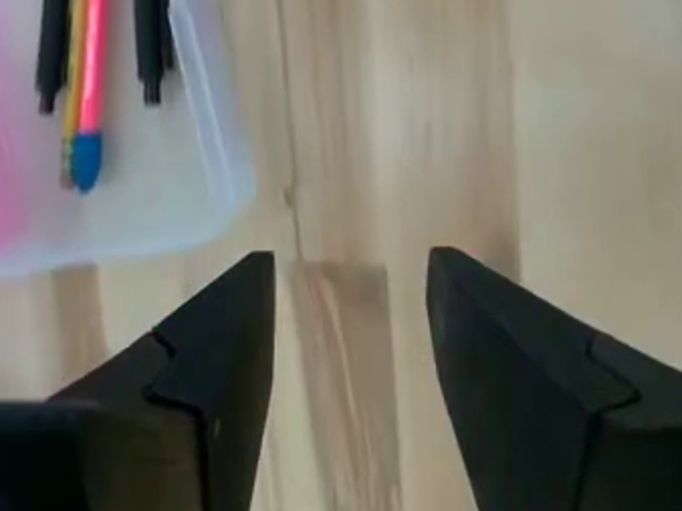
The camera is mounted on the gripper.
Is it false that the black pen at pixel column 55, row 33 sits left of the photo's centre?
A. yes
B. no
-> B
From the camera's view, which way, left or right, would the gripper need to slide to meet the pink pencil at pixel column 85, row 154?
A. right
B. left
-> B
On a round trip from its current spot to the yellow marker at pixel column 77, row 89 and back, does the gripper's outbound leg head left in the camera view?
A. no
B. yes
-> B
